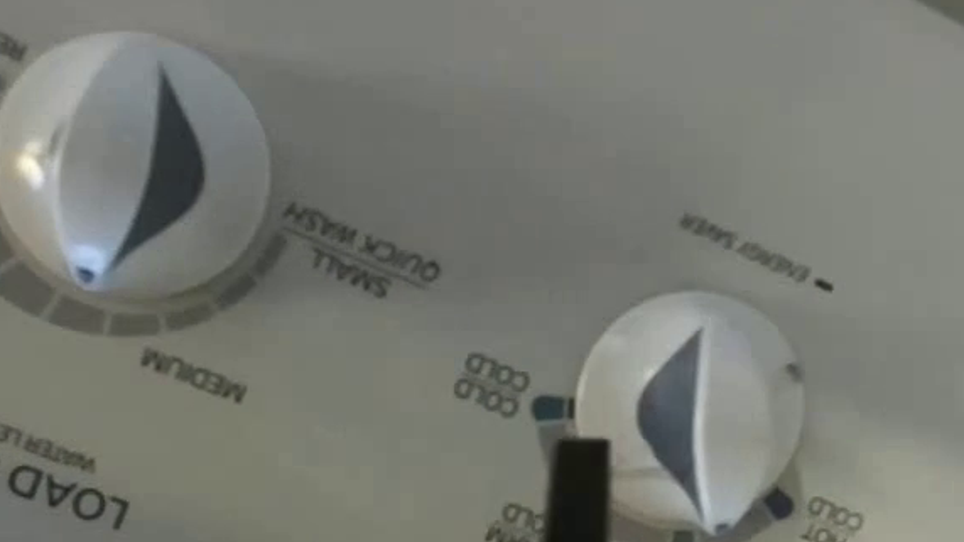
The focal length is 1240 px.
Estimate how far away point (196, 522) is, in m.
0.20
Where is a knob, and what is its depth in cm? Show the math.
Pixel: (127, 137)
Endpoints: (129, 32), (129, 299)
Size in pixels = 299 - 32 = 267 px
Actual size ≈ 3.8 cm
Distance = focal length · actual size / size in pixels = 1240 · 3.8 / 267 = 17.6 cm
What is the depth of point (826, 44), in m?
0.21
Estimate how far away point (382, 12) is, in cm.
19.5
